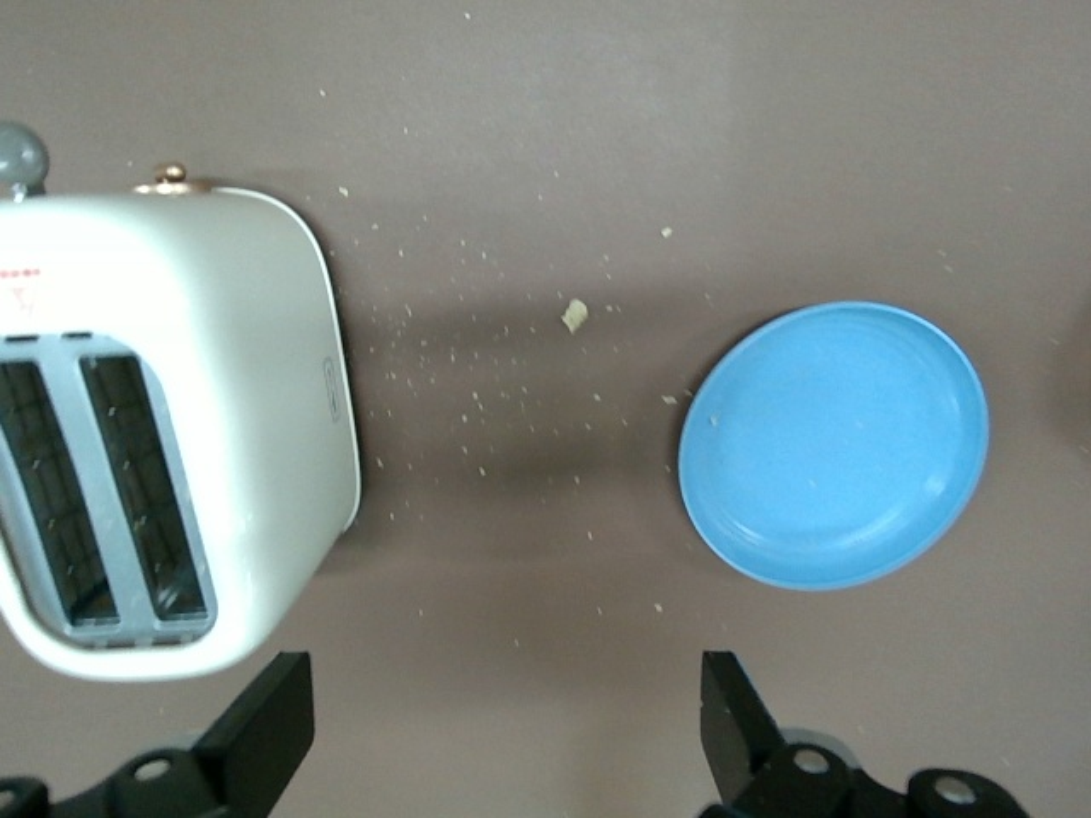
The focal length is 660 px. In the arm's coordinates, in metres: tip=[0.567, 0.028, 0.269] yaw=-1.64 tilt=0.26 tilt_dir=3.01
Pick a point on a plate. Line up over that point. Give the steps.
Plate: pixel (831, 459)
Spot straight below the gripper: (541, 364)
Error right in the image ≈ 0.195 m
Error up in the image ≈ -0.068 m
Image right, in the arm's axes = (cos(yaw), sin(yaw)) = (cos(-1.64), sin(-1.64)) = (-0.069, -0.998)
Image up, in the arm's axes = (-sin(yaw), cos(yaw)) = (0.998, -0.069)
Move = error right × image right + error up × image up = 0.195 × (-0.069, -0.998) + (-0.068) × (0.998, -0.069) = (-0.081, -0.190) m
Goal = tip + move = (0.567, 0.028) + (-0.081, -0.190) = (0.486, -0.162) m
Distance to move = √((-0.081)² + (-0.190)²) = 0.207 m
Lined up before moving (within 0.02 m)? 0.207 ≥ 0.02, so no
